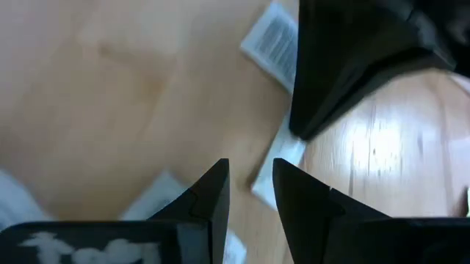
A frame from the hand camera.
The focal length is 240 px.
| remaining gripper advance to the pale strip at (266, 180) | 1.4 centimeters |
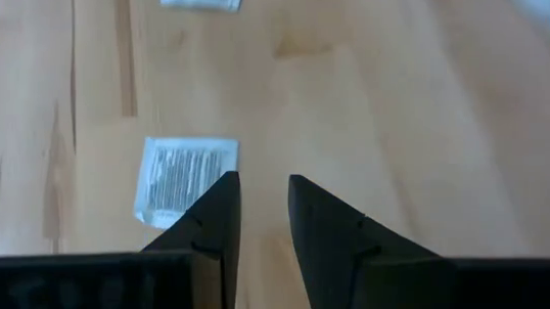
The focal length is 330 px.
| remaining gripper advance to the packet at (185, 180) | 6.5 centimeters |
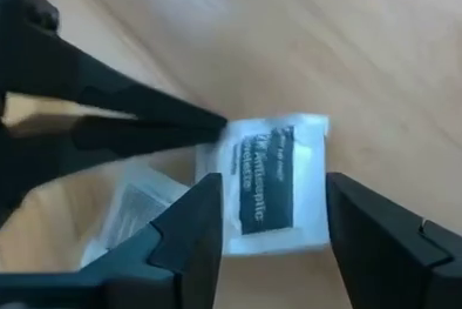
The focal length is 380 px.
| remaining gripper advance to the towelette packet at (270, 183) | 1.1 centimeters |
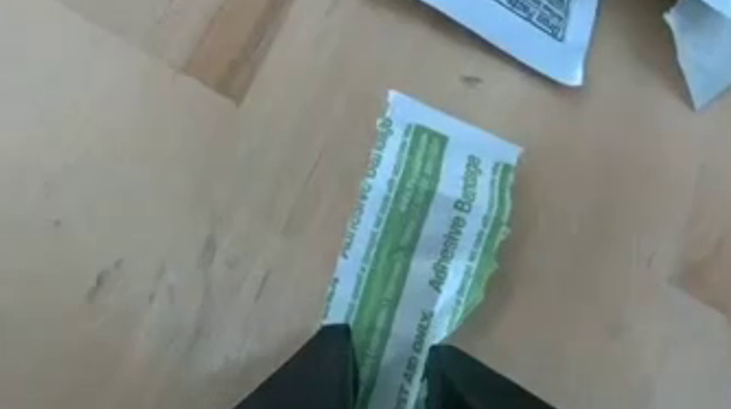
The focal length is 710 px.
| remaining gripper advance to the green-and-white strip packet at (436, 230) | 0.9 centimeters |
